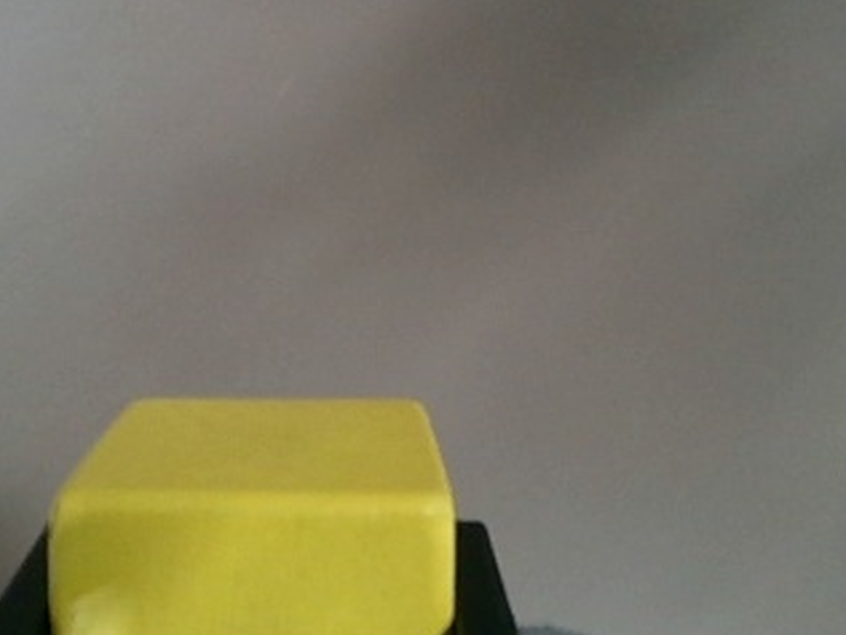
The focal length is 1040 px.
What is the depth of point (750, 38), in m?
0.43
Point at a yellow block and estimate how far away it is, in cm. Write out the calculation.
Position in the image: (247, 547)
Edge pixels: (52, 621), (451, 621)
Apparent span = 451 − 52 = 399 px
Actual span ≈ 5.0 cm
Depth = focal length × actual span ÷ apparent span = 1040 × 5.0 ÷ 399 = 13.0 cm
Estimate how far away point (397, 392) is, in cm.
45.7
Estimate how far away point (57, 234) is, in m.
0.42
